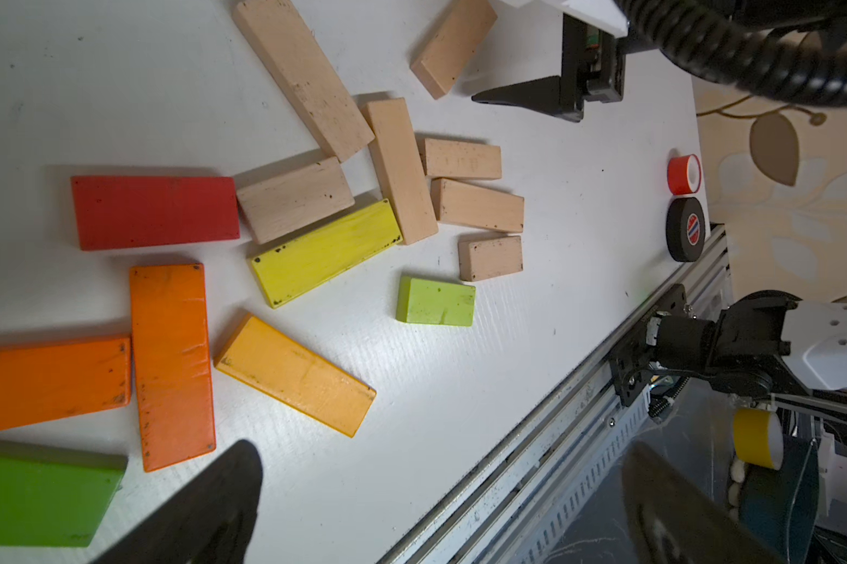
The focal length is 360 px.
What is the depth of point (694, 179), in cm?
50.8
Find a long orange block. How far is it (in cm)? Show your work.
Position in the image: (169, 304)
Endpoints: (165, 266), (179, 462)
Size in the image = √((179 - 165)² + (462 - 266)²) = 196 px
Actual size ≈ 8.7 cm
Depth = focal length × actual size / size in the image = 360 × 8.7 / 196 = 16.0 cm
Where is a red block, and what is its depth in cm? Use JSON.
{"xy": [133, 210], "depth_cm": 16.1}
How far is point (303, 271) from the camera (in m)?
0.206
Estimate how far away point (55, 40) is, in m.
0.156
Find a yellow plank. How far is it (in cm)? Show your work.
Position in the image: (271, 362)
Endpoints: (230, 339), (363, 418)
Size in the image = √((363 - 230)² + (418 - 339)²) = 155 px
Actual size ≈ 8.8 cm
Depth = focal length × actual size / size in the image = 360 × 8.8 / 155 = 20.4 cm
